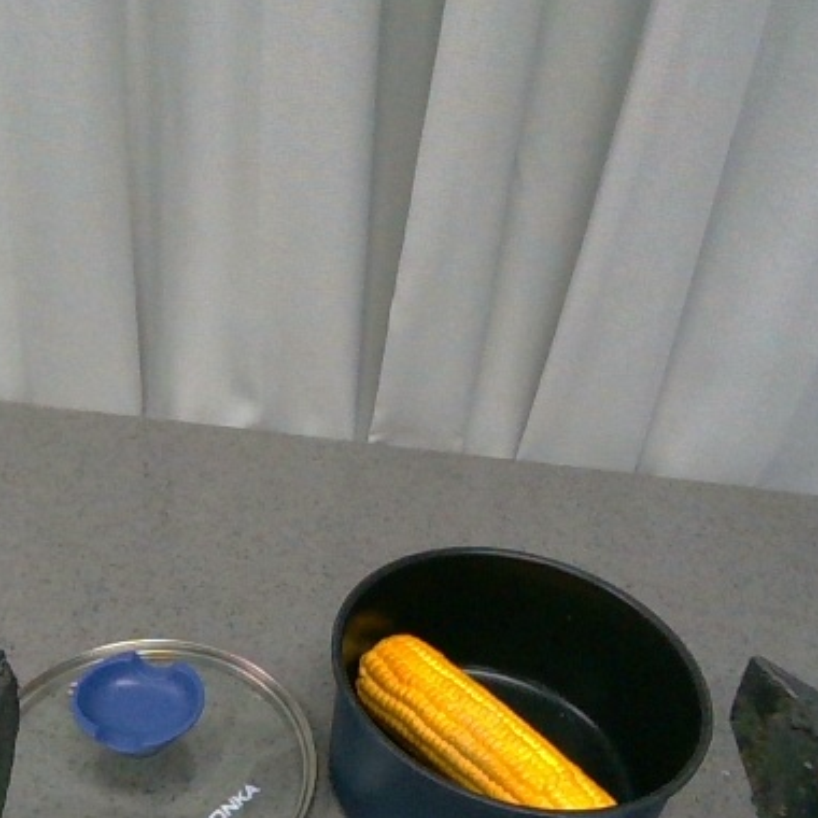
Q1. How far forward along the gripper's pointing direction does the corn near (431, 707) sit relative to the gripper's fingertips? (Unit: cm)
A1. about 22.9 cm

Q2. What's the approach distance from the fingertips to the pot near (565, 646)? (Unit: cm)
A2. about 28.8 cm

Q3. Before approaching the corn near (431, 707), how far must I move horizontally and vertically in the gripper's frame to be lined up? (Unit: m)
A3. right: 0.057 m, then down: 0.209 m

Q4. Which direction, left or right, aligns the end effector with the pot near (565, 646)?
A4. right

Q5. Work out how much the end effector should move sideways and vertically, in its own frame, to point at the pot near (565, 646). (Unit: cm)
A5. right: 13.8 cm, then down: 22.0 cm

